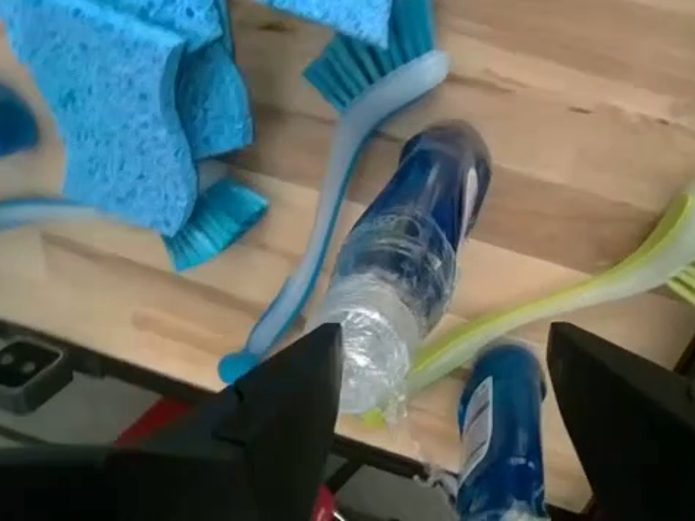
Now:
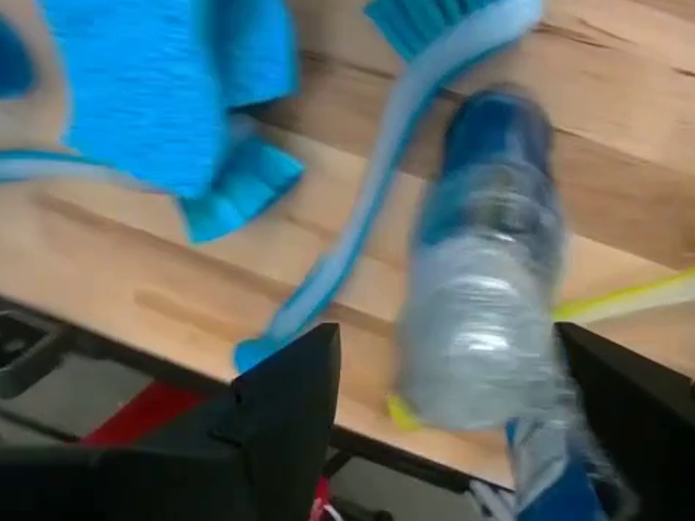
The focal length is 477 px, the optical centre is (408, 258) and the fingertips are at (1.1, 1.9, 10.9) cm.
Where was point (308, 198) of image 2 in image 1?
[275, 228]
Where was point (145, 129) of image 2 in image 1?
[127, 179]
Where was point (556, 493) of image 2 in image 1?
[490, 473]
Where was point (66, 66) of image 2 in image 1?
[62, 133]
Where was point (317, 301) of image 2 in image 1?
[288, 315]
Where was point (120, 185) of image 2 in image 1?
[113, 224]
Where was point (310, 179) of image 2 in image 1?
[275, 212]
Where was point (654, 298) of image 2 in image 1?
[576, 300]
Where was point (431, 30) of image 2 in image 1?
[357, 88]
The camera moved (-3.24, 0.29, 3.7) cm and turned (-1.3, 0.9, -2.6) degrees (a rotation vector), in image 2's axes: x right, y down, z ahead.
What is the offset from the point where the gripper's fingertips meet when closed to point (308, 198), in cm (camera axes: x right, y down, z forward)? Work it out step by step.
In image 1: (275, 228)
Lens distortion: small
Corrected for the turn = (275, 228) rotated by (1.3, -0.9, 2.6) degrees = (268, 211)
Shift in x = 268 − 308 = -40 px
Pixels from centre = 268 − 408 = -140 px
Depth = (focal length × move right − pixels from centre × move ahead) / shift = (477 × (-3.24) − (-140) × 3.7) / (-40) = (-1545.48 − (-518)) / (-40) = -1027.48 / (-40) = 25.7 cm
Right of the camera = (x − centre x) × depth / focal length = (308 − 408) × 25.7 / 477 = -5.4 cm
Down from the camera = (y − centre y) × depth / focal length = (198 − 258) × 25.7 / 477 = -3.2 cm
From the fingertips = (right, down, depth) − fingertips = (-5.4, -3.2, 25.7) − (1.1, 1.9, 10.9) = (-6.5, -5.1, 14.8) cm
Between the fingers? no
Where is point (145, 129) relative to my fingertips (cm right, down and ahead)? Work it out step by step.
In image 1: (127, 179)
Lens distortion: small
Corrected for the turn = (127, 179) rotated by (1.3, -0.9, 2.6) degrees = (120, 154)
Shift in x = 120 − 145 = -25 px
Pixels from centre = 120 − 408 = -288 px
Depth = (focal length × move right − pixels from centre × move ahead) / shift = (477 × (-3.24) − (-288) × 3.7) / (-25) = (-1545.48 − (-1065.6)) / (-25) = -479.88 / (-25) = 19.2 cm
Right of the camera = (x − centre x) × depth / focal length = (145 − 408) × 19.2 / 477 = -10.6 cm
Down from the camera = (y − centre y) × depth / focal length = (129 − 258) × 19.2 / 477 = -5.2 cm
From the fingertips = (right, down, depth) − fingertips = (-10.6, -5.2, 19.2) − (1.1, 1.9, 10.9) = (-11.7, -7.1, 8.3) cm
Between the fingers? no
